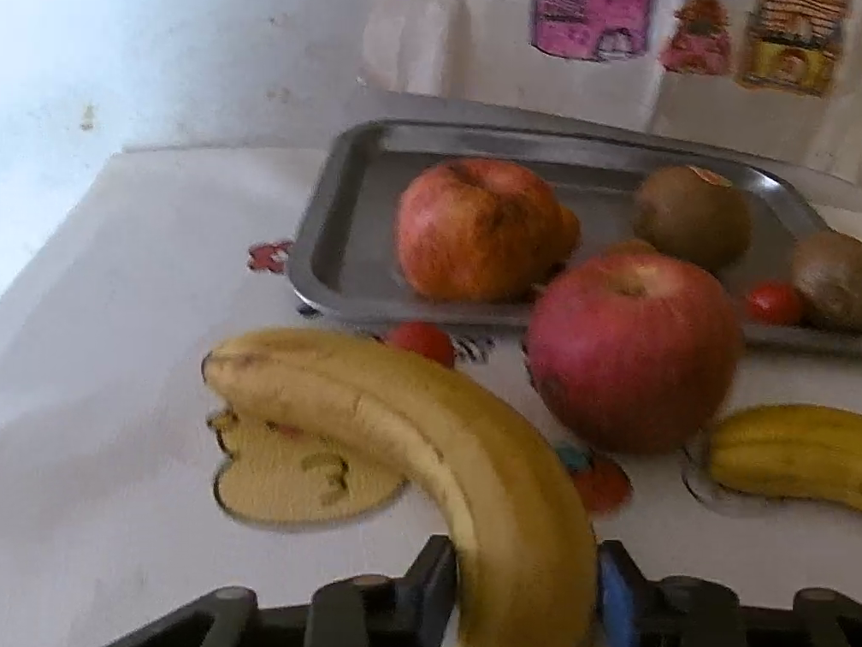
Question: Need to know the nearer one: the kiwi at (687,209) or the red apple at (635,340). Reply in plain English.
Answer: Between the red apple at (635,340) and the kiwi at (687,209), the nearer to the camera turns out to be the red apple.

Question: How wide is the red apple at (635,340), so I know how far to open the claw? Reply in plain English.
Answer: The red apple at (635,340) measures 67 mm across.

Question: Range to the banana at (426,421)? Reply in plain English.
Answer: Along the camera's viewing axis, the banana at (426,421) is 165 mm out.

